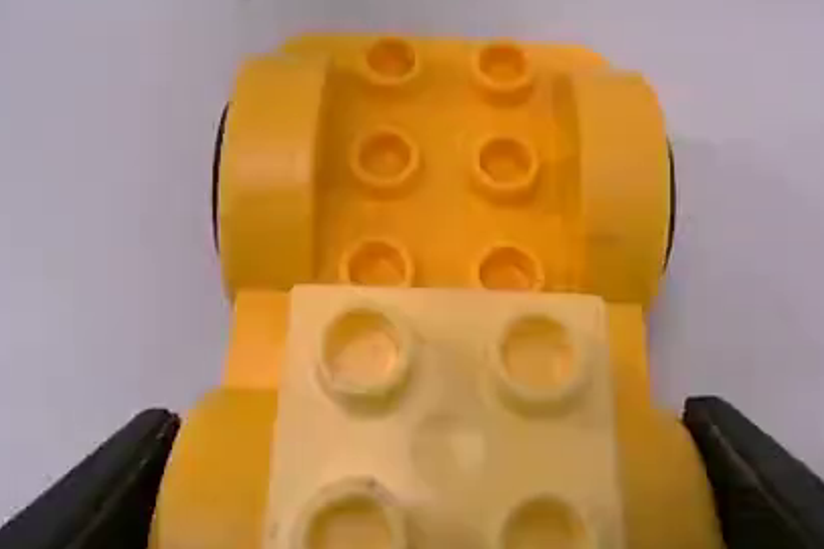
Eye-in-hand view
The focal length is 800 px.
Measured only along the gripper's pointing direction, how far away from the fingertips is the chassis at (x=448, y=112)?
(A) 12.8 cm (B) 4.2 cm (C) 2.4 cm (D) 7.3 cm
C
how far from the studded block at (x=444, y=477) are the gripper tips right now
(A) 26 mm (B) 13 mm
A
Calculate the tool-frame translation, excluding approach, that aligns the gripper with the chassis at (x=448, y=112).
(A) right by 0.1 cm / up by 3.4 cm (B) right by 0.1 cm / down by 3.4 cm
A
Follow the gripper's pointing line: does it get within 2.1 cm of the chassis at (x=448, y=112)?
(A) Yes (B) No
B
